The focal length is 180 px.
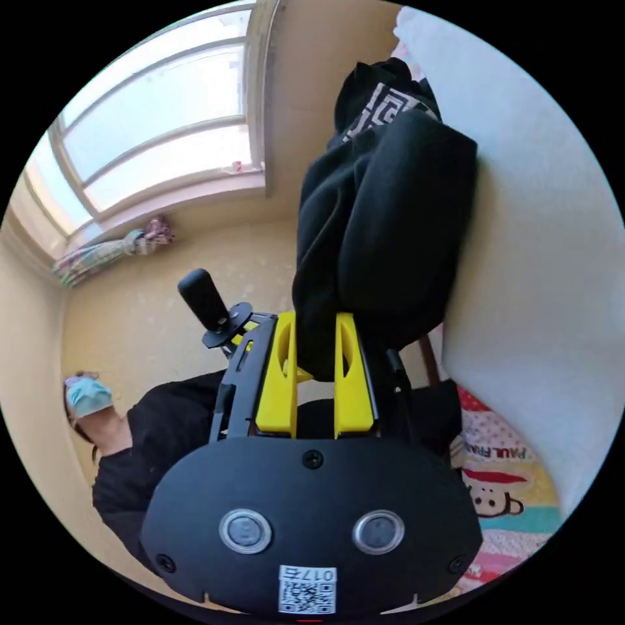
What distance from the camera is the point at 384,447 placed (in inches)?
1.79

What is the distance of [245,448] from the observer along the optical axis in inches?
1.80

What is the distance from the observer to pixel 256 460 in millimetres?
43

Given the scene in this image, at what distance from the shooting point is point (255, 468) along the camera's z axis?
1.61 inches

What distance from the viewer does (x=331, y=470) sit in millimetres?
41
